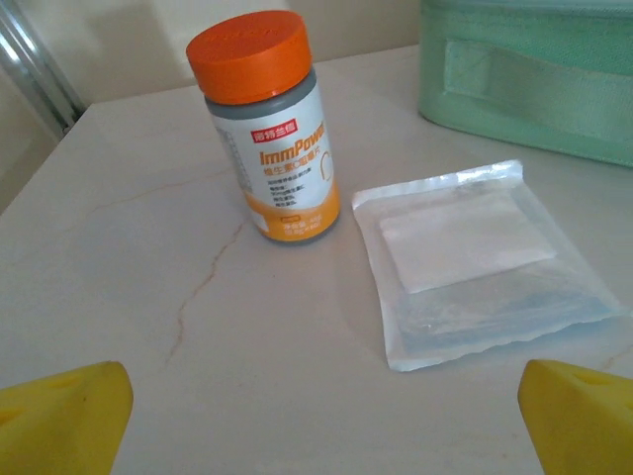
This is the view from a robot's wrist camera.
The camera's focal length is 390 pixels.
[INFO] TCP correction for the mint-green pouch near column 535, row 73: Right 4.4 inches, up 2.4 inches
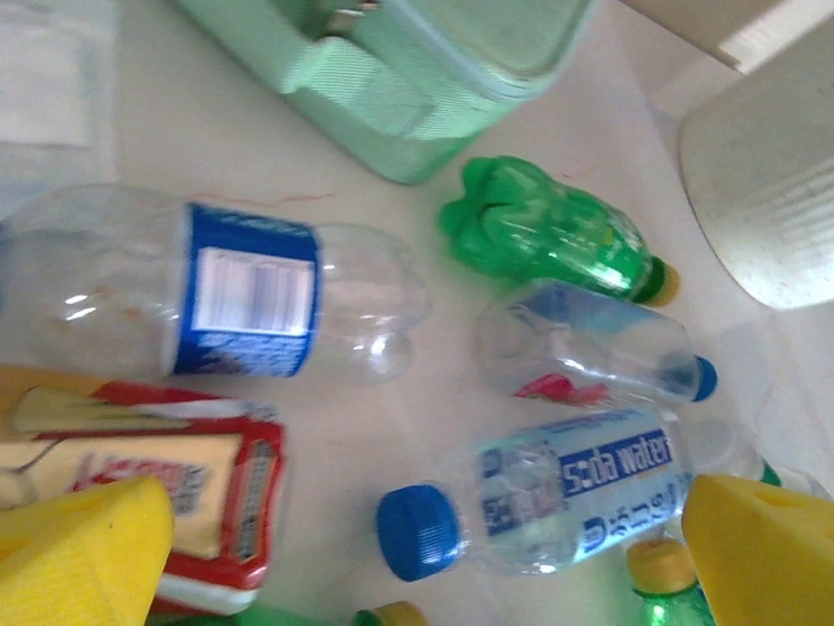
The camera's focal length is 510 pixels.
[INFO] TCP correction for the blue label near column 250, row 312: Left 2.1 inches, up 0.2 inches
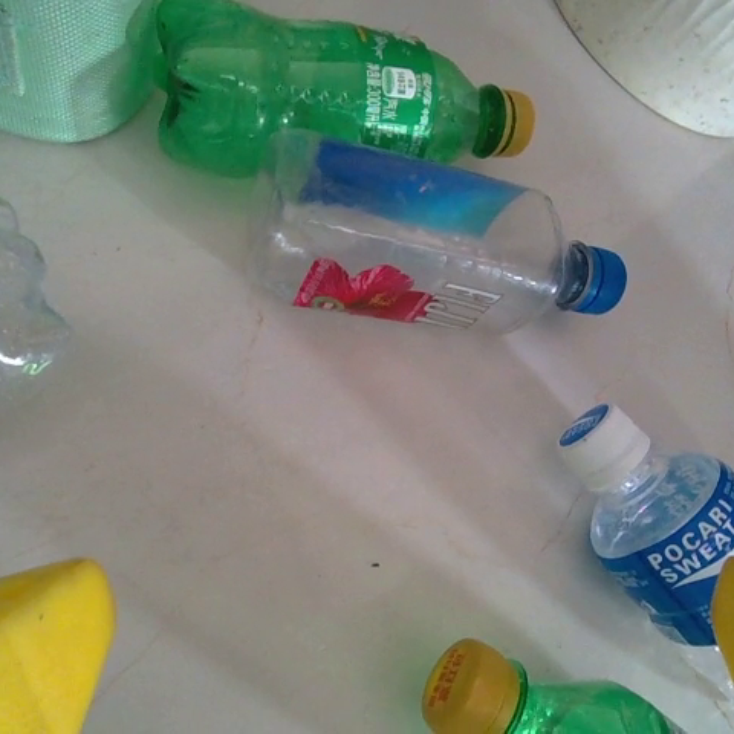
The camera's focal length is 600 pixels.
[INFO] TCP correction for the green bottle near column 242, row 75: Left 2.3 inches, up 2.9 inches
